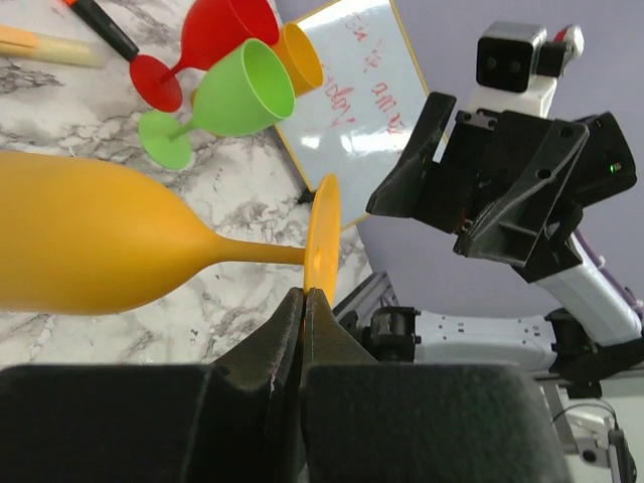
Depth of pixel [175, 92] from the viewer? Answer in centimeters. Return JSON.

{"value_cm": 51.3}

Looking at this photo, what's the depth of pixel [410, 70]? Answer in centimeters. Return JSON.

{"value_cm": 69.9}

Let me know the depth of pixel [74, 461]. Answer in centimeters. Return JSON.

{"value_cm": 2.9}

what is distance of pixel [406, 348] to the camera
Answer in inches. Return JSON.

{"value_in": 22.6}

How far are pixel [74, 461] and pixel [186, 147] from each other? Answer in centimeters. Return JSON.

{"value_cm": 52.1}

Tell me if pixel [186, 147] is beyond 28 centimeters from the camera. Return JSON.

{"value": true}

